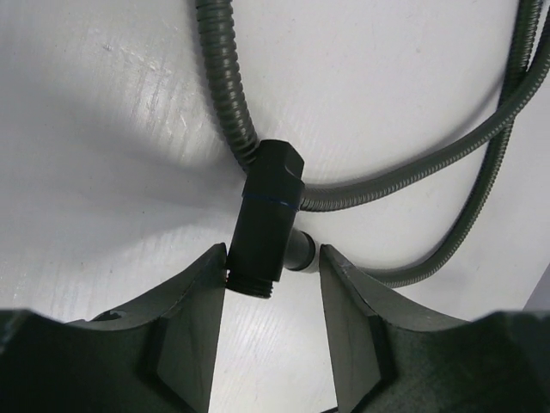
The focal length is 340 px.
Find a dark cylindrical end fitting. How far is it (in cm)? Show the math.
Location: (273, 187)
Edges: (247, 293), (285, 142)
Apparent size = sqrt((285 - 247)^2 + (293 - 142)^2) = 156 px
Real size ≈ 6.5 cm
Depth = focal length * real size / apparent size = 340 * 6.5 / 156 = 14.2 cm
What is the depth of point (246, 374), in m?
0.22
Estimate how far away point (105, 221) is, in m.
0.13
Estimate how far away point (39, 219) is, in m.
0.12
